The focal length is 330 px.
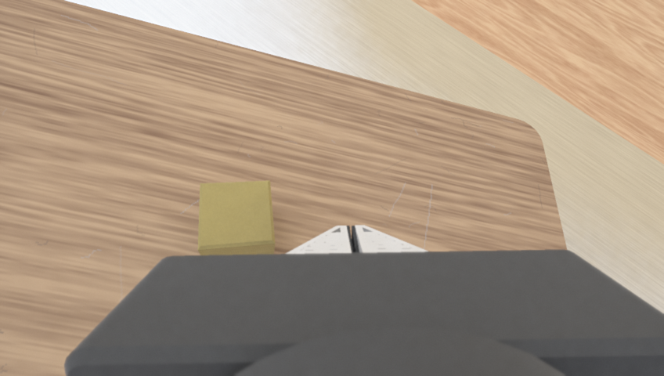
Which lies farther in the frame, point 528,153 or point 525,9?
point 525,9

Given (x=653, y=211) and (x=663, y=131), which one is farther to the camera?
(x=663, y=131)

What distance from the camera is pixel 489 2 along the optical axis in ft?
1.577

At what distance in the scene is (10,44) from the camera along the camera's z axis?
17.8 centimetres

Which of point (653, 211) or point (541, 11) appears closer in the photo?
point (653, 211)

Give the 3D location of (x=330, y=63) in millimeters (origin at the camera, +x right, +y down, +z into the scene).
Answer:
(-1, -84, 221)

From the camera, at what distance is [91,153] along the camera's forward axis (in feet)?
0.516

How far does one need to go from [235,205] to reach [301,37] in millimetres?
149

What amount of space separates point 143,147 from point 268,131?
0.063 m

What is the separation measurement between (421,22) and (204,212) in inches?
9.19

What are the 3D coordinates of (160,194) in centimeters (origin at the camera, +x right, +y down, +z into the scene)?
(-8.1, 0.3, 15.4)

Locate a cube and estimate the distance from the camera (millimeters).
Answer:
[236, 218], 126 millimeters

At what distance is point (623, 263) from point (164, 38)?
0.302 m

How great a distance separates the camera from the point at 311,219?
6.41 inches

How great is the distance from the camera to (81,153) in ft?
0.513

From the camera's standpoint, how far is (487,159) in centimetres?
20.5

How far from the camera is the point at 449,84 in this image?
0.768 ft

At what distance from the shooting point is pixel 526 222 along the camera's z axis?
0.187 metres
